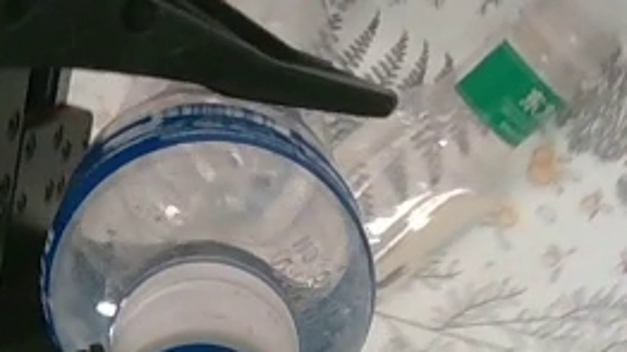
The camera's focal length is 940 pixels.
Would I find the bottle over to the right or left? right
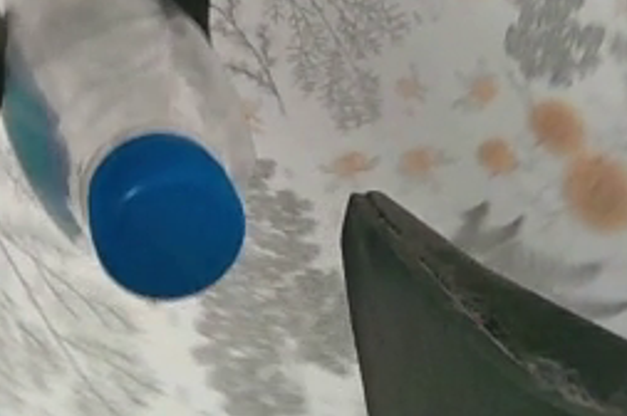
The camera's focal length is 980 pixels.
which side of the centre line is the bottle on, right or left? left
